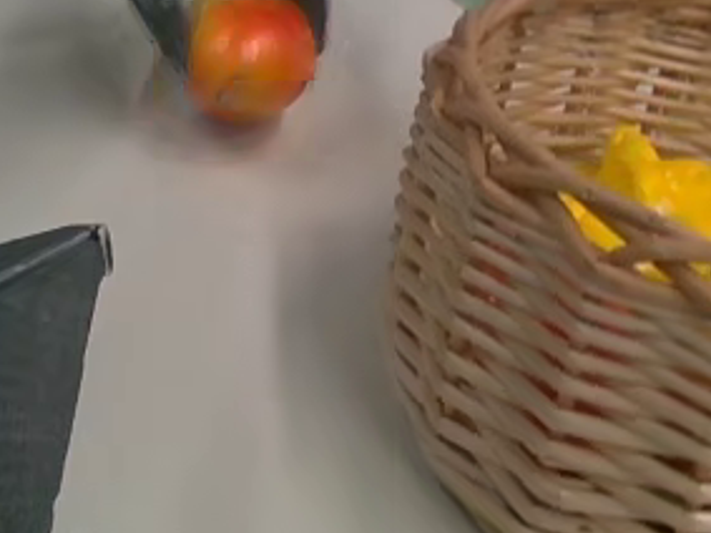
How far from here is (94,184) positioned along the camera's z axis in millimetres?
386

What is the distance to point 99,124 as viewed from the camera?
0.422m

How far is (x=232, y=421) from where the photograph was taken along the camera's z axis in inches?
11.57

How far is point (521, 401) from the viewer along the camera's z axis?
0.237 m

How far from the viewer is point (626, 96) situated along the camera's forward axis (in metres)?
0.371

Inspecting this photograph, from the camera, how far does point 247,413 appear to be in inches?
11.72

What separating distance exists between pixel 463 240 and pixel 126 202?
17.7 centimetres

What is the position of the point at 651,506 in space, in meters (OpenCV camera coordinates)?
(0.066, 0.054, 0.225)

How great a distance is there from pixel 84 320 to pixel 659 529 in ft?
0.572

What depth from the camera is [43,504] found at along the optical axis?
85 mm

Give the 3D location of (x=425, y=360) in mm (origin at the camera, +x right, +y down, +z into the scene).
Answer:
(19, 25, 268)

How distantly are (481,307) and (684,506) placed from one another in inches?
2.51

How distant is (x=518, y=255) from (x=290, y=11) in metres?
0.216

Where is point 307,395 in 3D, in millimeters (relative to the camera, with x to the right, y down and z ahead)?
(-15, 39, 308)

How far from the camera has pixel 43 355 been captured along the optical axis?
8.4cm

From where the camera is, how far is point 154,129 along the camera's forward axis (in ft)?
1.400
